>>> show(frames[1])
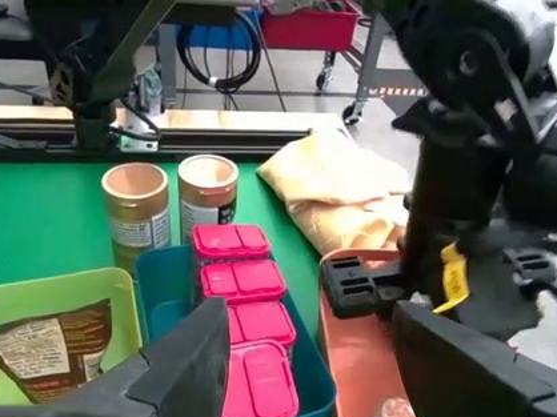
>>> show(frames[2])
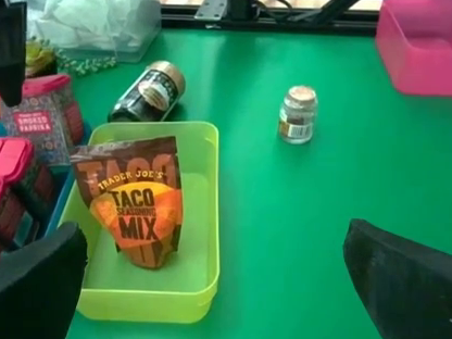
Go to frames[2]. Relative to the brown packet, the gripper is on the right.
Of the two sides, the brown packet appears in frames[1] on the left.
